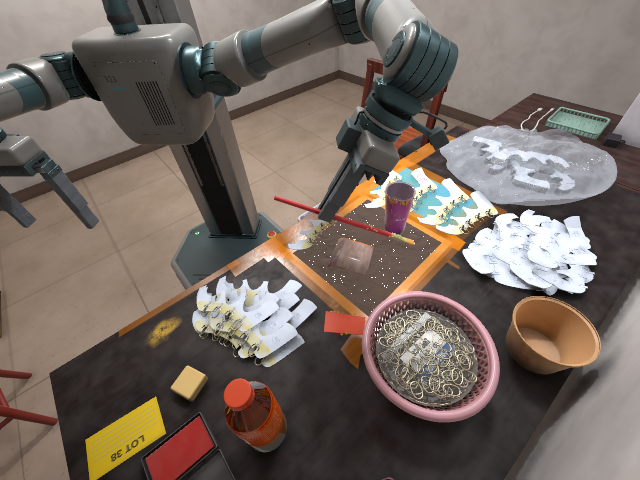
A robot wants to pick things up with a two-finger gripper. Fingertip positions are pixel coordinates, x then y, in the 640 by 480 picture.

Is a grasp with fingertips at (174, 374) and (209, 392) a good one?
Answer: Yes

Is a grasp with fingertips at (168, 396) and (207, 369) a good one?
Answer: Yes

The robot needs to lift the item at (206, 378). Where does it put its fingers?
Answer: [[176, 377], [205, 391]]

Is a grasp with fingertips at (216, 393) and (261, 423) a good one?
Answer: Yes

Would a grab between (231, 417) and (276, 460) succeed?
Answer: No

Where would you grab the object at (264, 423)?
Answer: [[220, 425], [269, 385]]

